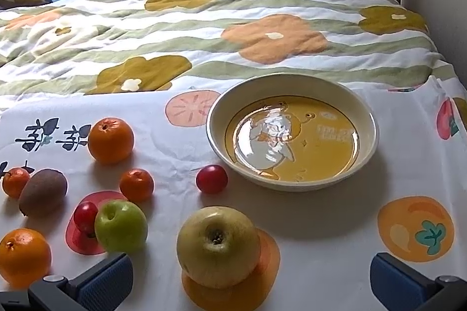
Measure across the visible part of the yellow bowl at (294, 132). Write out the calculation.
Physical span ≈ 19.8 cm
Edges: (206, 129), (378, 135)
Apparent span = √((378 - 206)² + (135 - 129)²) = 172 px
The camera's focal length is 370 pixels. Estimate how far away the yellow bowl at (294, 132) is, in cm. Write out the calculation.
Distance = focal length · physical span / apparent span = 370 · 19.8 / 172 = 42.6 cm
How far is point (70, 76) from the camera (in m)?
0.941
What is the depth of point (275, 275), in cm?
33.5
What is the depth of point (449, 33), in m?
1.099
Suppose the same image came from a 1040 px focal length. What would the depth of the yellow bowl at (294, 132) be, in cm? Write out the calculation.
Distance = focal length · physical span / apparent span = 1040 · 19.8 / 172 = 119.7 cm
